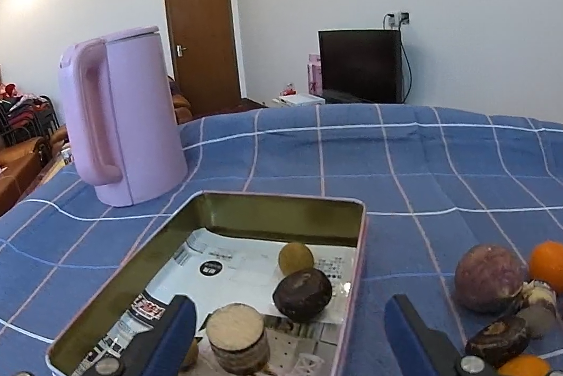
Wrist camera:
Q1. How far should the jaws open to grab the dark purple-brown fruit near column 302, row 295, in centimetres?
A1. It's about 3.7 cm across.

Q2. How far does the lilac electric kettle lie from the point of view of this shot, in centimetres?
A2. About 30.3 cm.

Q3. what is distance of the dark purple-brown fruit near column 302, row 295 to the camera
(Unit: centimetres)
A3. About 19.6 cm.

